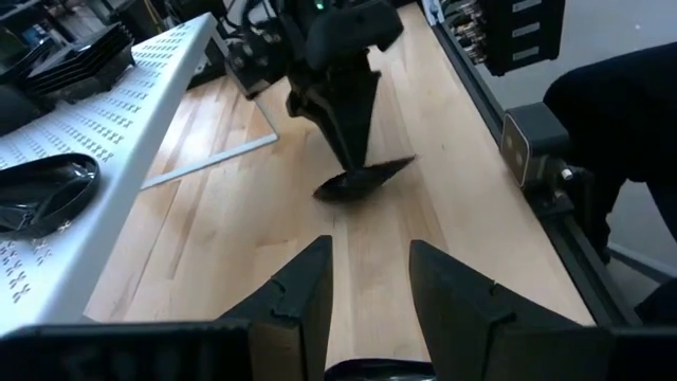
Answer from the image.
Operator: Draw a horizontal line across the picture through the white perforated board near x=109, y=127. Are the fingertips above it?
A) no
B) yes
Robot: A)
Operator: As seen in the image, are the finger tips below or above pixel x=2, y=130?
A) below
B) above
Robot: A)
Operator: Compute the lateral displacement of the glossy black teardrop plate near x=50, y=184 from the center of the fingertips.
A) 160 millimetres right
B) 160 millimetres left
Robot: B)
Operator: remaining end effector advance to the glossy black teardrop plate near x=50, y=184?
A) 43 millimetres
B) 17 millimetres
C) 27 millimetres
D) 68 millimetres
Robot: D)
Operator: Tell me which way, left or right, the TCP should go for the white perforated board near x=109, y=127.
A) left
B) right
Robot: A)
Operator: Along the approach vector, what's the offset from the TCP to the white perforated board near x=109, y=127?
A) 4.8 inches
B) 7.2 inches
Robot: A)
